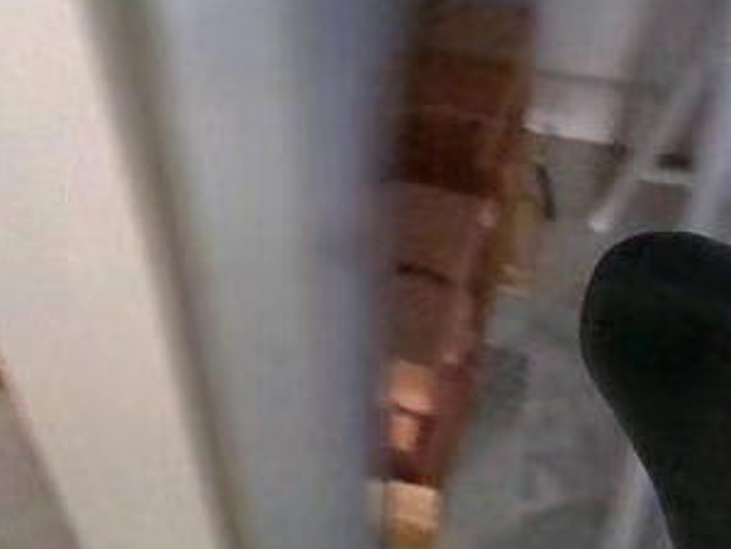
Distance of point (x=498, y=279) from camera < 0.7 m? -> no
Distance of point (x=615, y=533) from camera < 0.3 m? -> no
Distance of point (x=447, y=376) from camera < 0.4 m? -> no
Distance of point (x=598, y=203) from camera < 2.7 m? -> yes
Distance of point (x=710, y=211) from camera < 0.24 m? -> no
